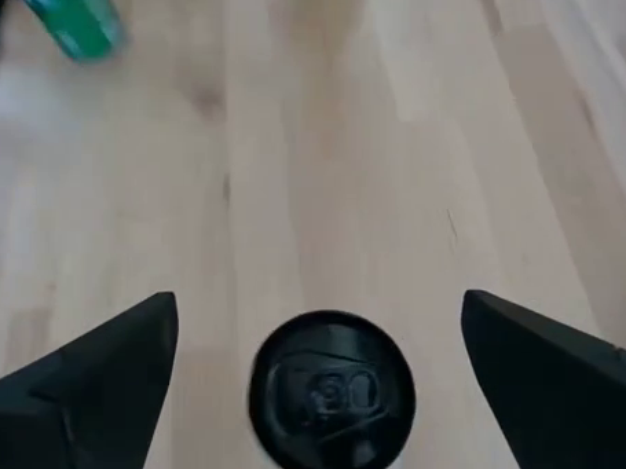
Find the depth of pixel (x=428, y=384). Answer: ~29.0 cm
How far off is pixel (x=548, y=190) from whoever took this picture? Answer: ~34.2 cm
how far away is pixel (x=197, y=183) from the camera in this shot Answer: ~35.6 cm
